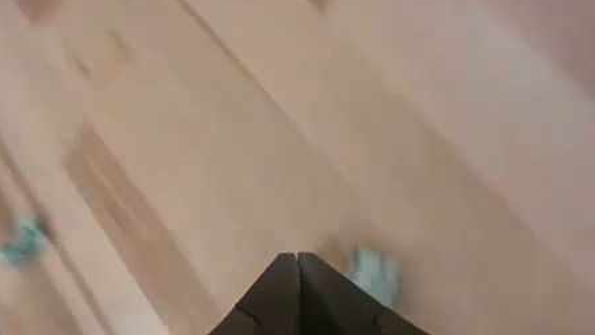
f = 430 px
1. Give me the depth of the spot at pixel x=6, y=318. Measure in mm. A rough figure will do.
292 millimetres
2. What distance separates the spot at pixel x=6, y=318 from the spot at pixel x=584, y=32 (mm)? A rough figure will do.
375 millimetres
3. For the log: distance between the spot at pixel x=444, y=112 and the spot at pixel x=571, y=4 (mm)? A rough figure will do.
55 millimetres
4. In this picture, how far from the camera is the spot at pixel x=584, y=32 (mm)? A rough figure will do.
168 millimetres
